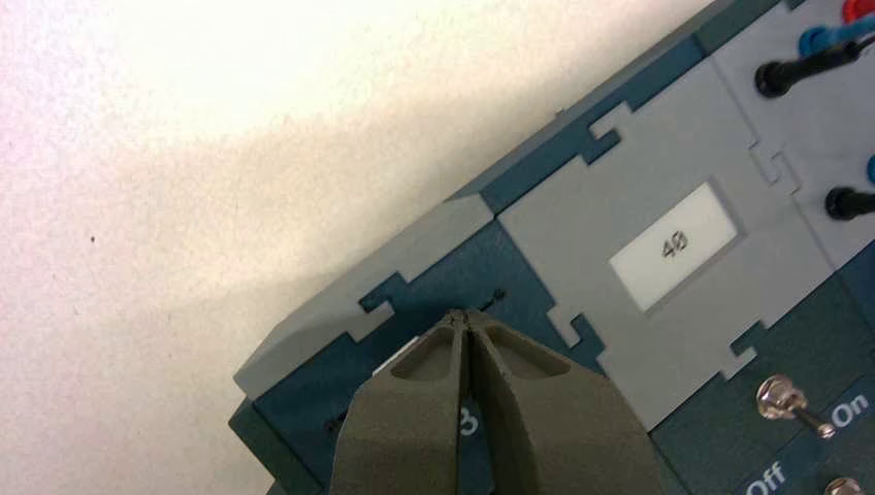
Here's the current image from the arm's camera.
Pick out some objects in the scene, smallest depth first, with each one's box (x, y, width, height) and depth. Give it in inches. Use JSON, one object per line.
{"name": "gray puzzle-piece task board", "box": [234, 196, 258, 204], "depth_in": 5.7}
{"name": "gray puzzle-piece task board", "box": [499, 60, 333, 369], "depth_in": 6.2}
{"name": "metal toggle switch", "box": [756, 374, 80, 65], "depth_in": 6.7}
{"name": "gray puzzle-piece task board", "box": [713, 0, 162, 268], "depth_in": 6.7}

